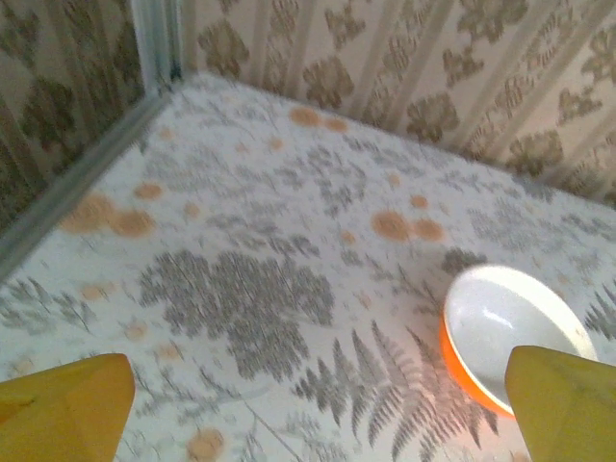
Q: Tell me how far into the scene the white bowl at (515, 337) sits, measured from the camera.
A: 0.308 m
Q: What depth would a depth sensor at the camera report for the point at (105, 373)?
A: 0.084 m
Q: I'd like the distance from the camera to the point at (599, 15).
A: 0.363 m
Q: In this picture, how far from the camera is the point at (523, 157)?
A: 0.488 m
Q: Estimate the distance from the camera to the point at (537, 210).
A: 0.447 m
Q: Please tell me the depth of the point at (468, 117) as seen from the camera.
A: 0.469 m
